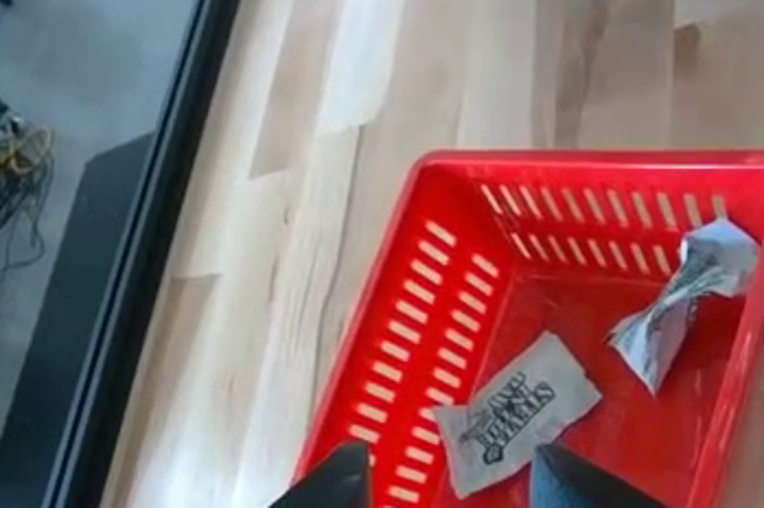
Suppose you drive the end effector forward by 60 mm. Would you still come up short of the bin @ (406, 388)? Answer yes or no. yes
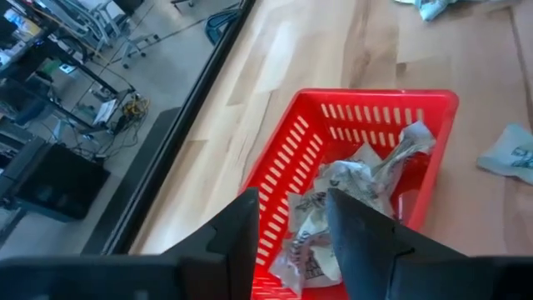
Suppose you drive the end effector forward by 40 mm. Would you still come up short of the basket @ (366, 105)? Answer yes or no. yes
